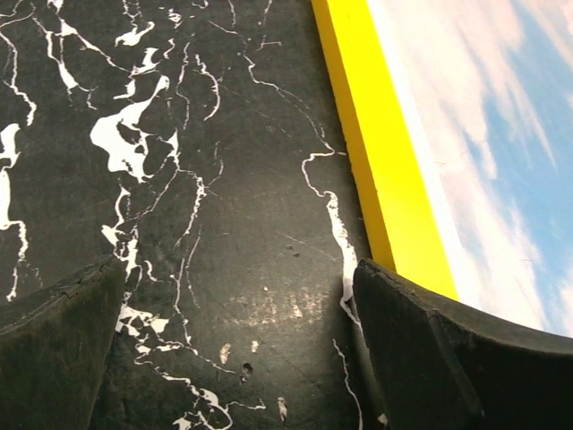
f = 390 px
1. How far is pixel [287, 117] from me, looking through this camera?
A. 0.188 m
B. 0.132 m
A
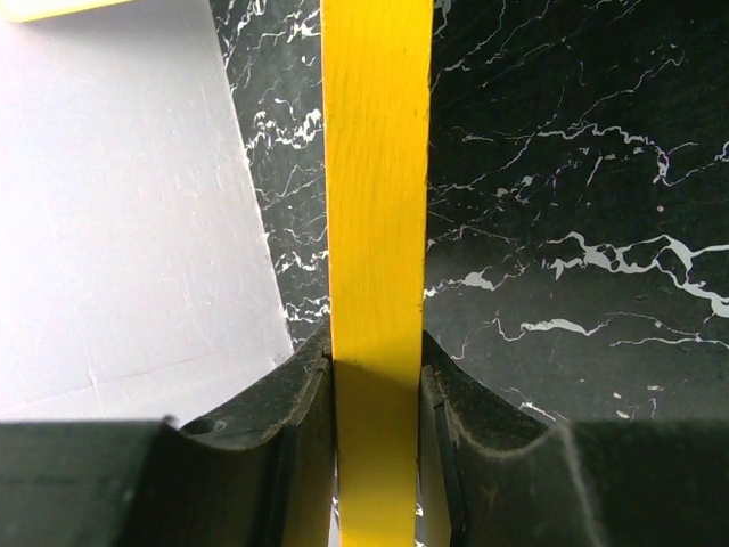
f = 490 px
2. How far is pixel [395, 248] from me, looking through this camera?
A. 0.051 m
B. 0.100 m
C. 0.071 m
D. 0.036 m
B
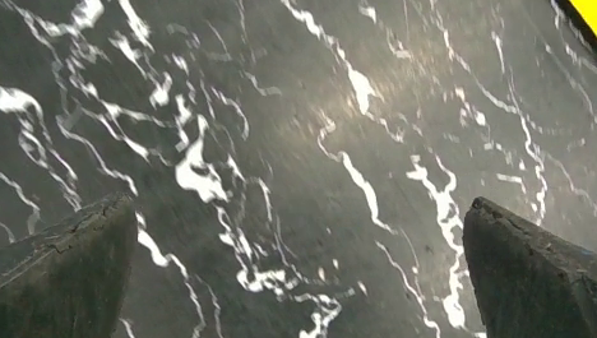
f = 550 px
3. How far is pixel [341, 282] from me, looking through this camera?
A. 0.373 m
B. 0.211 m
A
